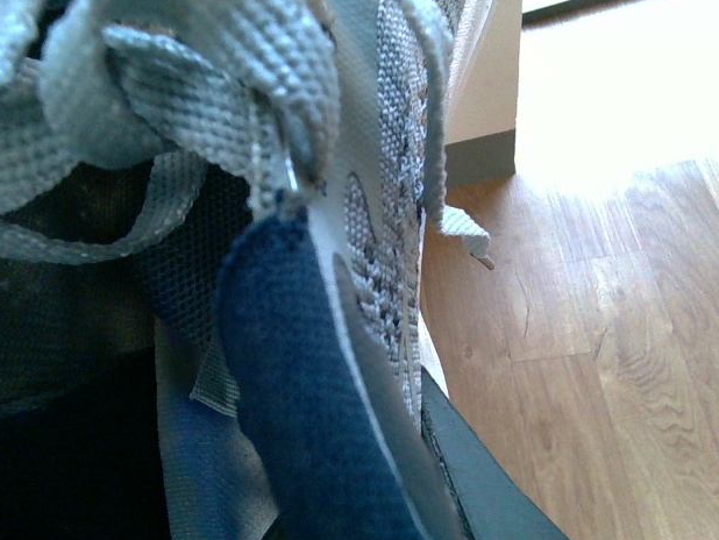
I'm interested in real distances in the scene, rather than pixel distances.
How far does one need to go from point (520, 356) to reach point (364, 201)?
1.947ft

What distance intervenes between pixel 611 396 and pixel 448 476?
0.599 m

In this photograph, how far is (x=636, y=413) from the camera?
556 millimetres

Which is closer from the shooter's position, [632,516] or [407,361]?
[407,361]

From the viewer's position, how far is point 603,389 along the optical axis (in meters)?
0.574

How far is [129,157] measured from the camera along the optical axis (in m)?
0.067

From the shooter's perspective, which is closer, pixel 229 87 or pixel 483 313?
pixel 229 87

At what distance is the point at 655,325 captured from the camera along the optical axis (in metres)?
0.588

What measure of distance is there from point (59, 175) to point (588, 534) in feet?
2.088

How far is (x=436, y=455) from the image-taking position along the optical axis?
0.069 m

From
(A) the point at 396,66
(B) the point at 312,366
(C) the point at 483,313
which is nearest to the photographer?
(B) the point at 312,366

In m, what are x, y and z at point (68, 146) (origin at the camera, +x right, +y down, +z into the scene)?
(-0.041, -0.017, 0.064)

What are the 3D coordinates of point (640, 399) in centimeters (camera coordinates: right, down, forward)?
(34.3, 15.9, 56.1)

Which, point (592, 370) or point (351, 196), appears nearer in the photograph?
point (351, 196)

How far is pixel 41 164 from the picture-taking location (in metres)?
0.065

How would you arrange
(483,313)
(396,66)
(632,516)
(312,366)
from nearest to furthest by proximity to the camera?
(312,366) < (396,66) < (632,516) < (483,313)

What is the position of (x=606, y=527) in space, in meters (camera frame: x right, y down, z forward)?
(0.283, 0.295, 0.523)

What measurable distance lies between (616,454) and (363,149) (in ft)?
2.009

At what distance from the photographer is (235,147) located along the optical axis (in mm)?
61

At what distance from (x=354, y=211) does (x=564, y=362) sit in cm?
60.4

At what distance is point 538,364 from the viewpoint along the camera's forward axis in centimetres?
60.2

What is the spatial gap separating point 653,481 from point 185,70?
651 mm

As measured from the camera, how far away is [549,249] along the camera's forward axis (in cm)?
65.8
